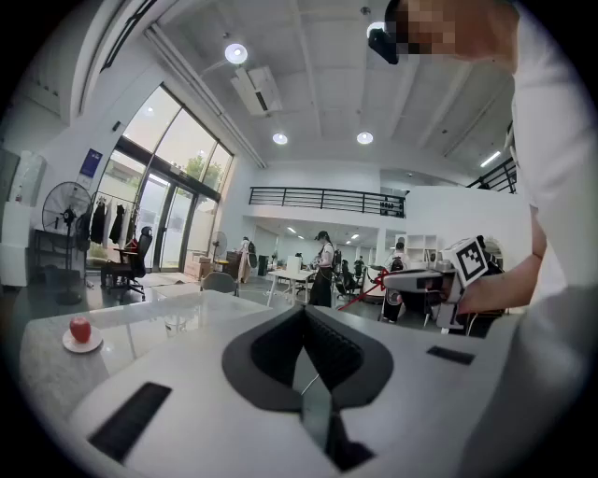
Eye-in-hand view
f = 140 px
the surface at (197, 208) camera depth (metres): 3.57
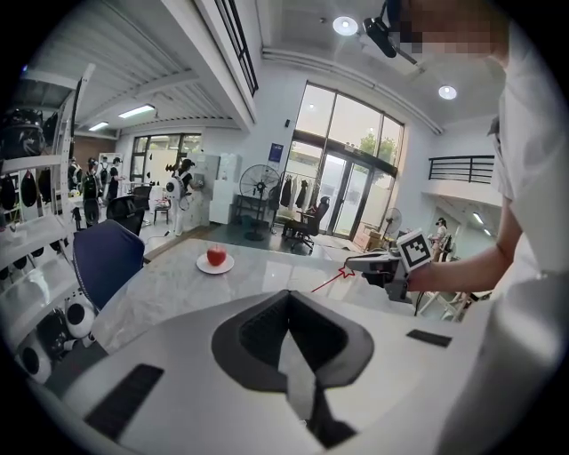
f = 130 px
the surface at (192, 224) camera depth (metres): 2.93
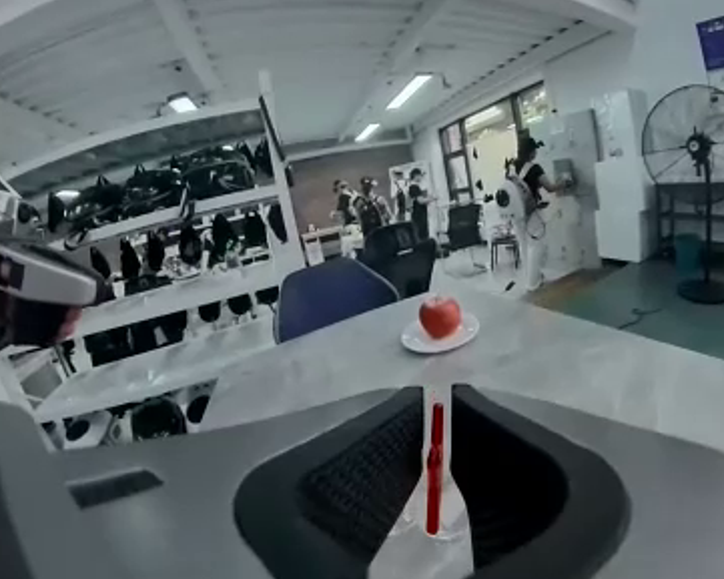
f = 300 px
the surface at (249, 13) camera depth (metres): 1.71
